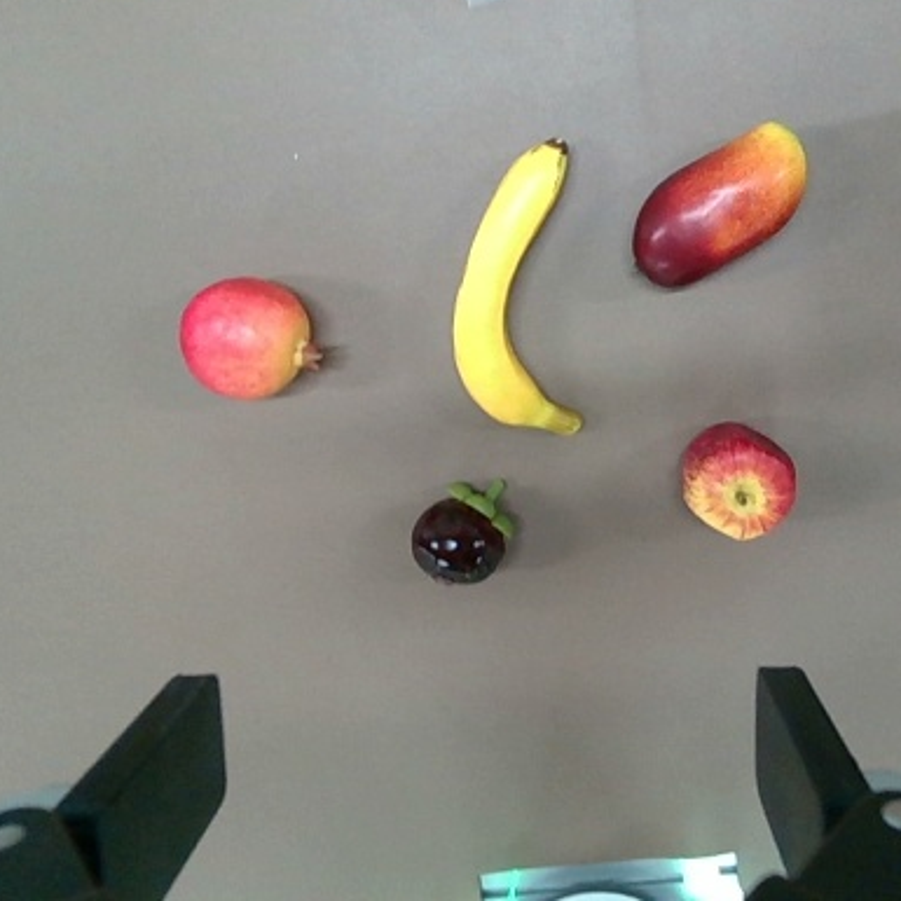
how far is the yellow banana in front of gripper along the direction its pointing
16.3 in.
Which way should the end effector shift to line up with the small red apple, left or right?
Right.
From the fingertips, how far forward (along the gripper axis) is the small red apple?
15.3 in.
